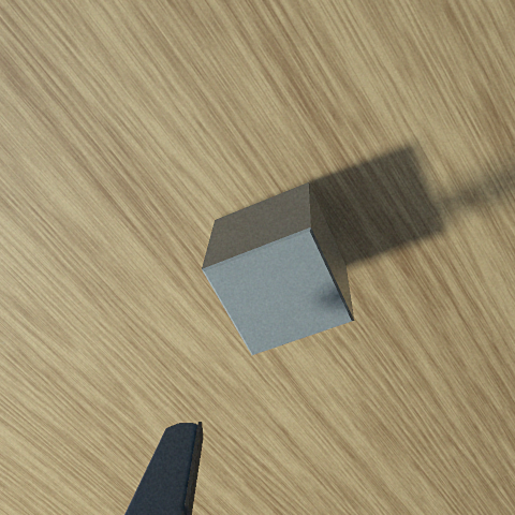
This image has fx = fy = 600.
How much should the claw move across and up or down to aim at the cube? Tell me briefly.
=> 0.021 meters left and 0.022 meters up, then it's aligned.
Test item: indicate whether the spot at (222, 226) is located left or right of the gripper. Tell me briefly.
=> Left, judging by the image.
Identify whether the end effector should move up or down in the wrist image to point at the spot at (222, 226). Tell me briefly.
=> Should be up.
